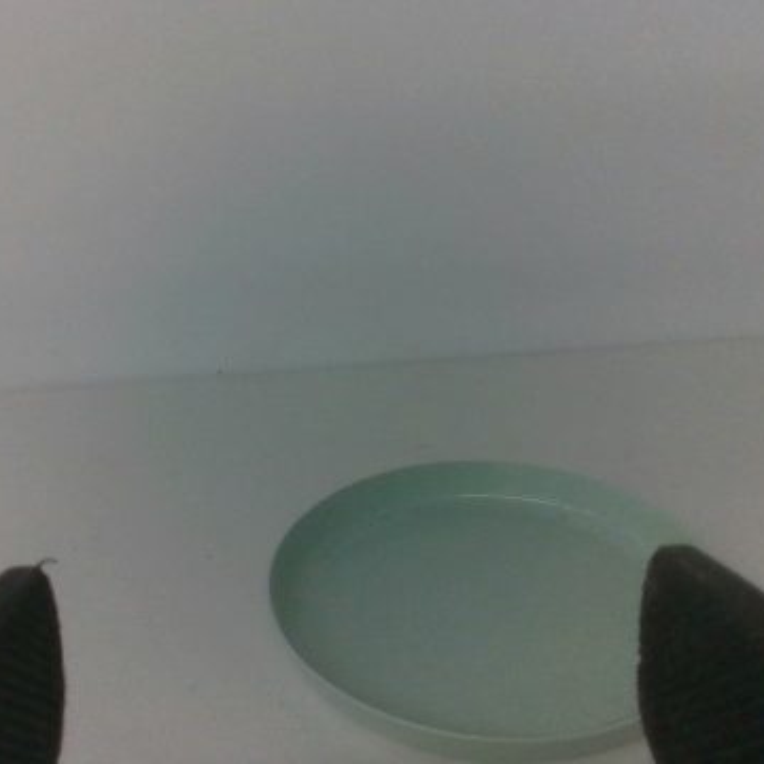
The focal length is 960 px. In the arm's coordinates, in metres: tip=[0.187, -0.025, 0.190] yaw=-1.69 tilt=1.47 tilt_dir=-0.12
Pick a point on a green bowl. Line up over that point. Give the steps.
Green bowl: at (476, 599)
Spot straight below the gripper: below the picture
Gap right in the picture ≈ 0.062 m
Gap up in the picture ≈ 0.237 m
Picture right, in the arm's axes = (cos(yaw), sin(yaw)) = (cos(-1.69), sin(-1.69)) = (-0.119, -0.993)
Picture up, in the arm's axes = (-sin(yaw), cos(yaw)) = (0.993, -0.119)
Move = gap right × picture right + gap up × picture up = 0.062 × (-0.119, -0.993) + 0.237 × (0.993, -0.119) = (0.228, -0.090) m
New position = tip + move = (0.187, -0.025) + (0.228, -0.090) = (0.415, -0.115) m
Length of the move = √(0.228² + (-0.090)²) = 0.245 m
Already lined up (within 0.02 m)? 0.245 ≥ 0.02, so no
